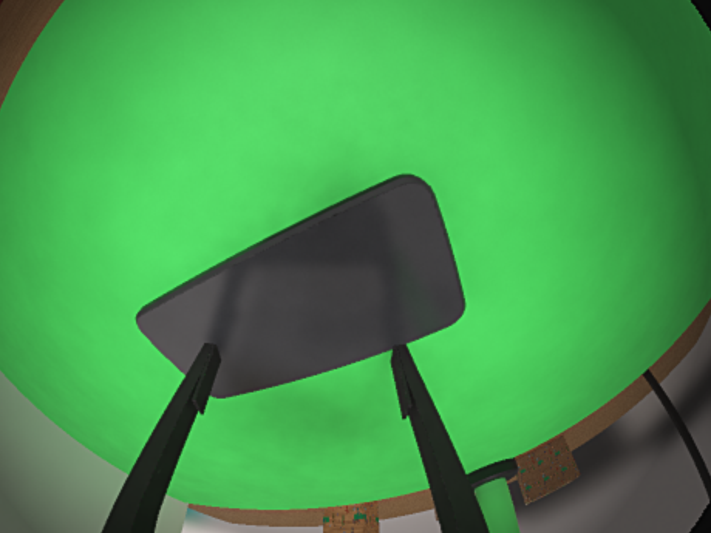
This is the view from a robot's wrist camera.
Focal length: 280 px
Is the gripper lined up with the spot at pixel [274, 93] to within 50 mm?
no
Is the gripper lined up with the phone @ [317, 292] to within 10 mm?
no
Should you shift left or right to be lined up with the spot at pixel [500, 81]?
right
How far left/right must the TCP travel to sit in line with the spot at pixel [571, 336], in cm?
18.0 cm to the right
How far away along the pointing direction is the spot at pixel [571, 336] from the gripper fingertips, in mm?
8 mm
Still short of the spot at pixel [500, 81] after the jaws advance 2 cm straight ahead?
no
